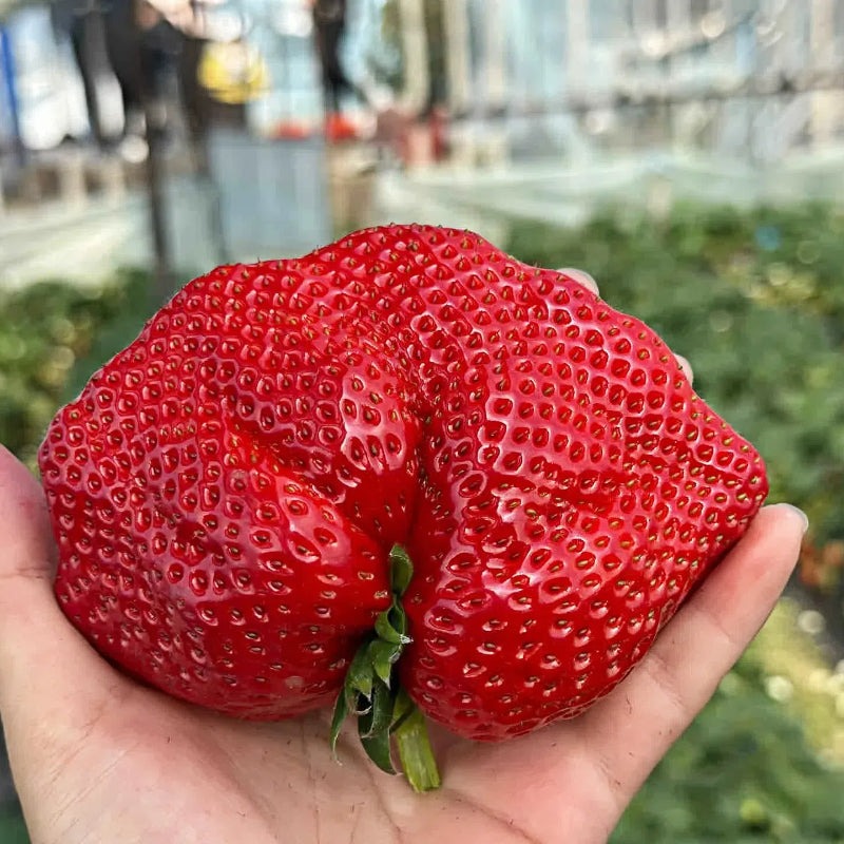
the lobed fruit shape major axis length:
0.113 meters
range the lobed fruit shape at column 382, row 458 to the green calyx at column 386, row 693:
0.037 meters
true length of the green calyx:
0.035 meters
the lobed fruit shape range from camera:
0.217 meters
